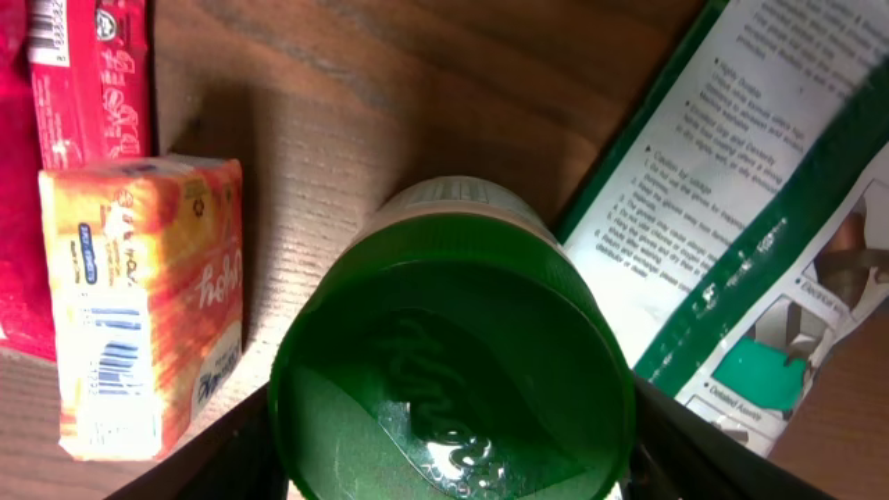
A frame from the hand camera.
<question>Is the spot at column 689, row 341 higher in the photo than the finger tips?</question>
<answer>yes</answer>
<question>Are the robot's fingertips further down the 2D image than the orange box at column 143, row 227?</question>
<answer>yes</answer>
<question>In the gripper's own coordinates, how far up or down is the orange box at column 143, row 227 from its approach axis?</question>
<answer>up 3.4 cm</answer>
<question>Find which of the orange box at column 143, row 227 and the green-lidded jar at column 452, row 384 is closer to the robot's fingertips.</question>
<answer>green-lidded jar</answer>
